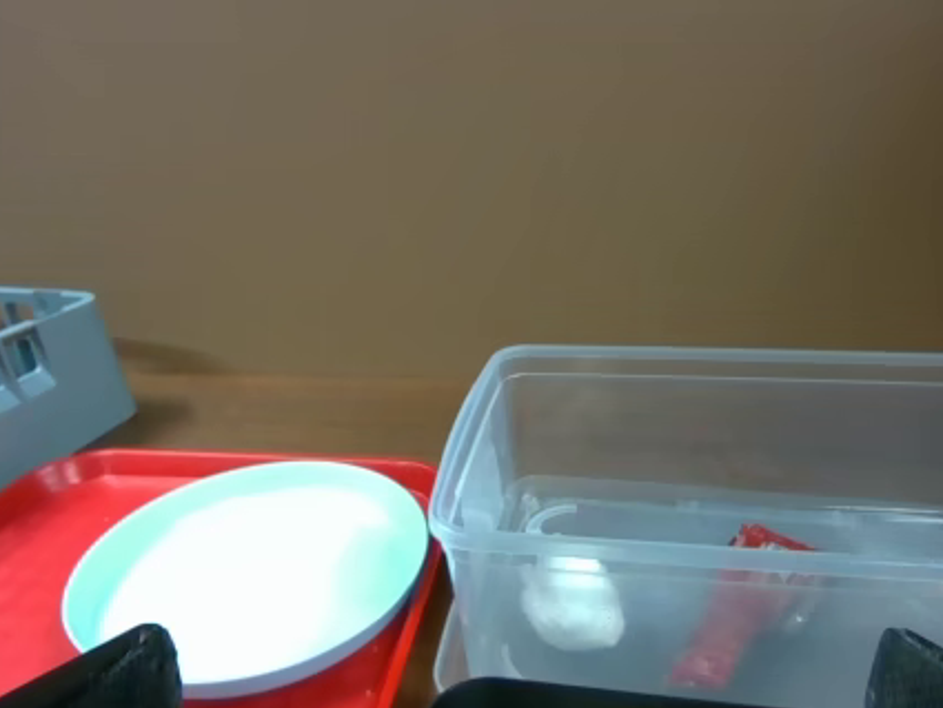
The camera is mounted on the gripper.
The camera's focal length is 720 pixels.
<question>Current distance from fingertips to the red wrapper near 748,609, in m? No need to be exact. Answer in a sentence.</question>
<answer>Right now, the red wrapper near 748,609 is 0.19 m from the gripper tips.</answer>
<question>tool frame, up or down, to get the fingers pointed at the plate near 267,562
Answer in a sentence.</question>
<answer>In the end effector's frame, the vertical direction toward the plate near 267,562 is down.</answer>
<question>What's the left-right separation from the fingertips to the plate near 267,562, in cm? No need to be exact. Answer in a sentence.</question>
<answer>The side-to-side move that centers the gripper on the plate near 267,562 is 14 cm left.</answer>
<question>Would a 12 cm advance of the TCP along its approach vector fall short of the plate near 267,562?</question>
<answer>yes</answer>
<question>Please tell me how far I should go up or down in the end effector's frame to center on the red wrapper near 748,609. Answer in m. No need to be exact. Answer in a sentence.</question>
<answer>The up/down move of the end effector in its own frame that lines it up with the red wrapper near 748,609 is 0.11 m down.</answer>
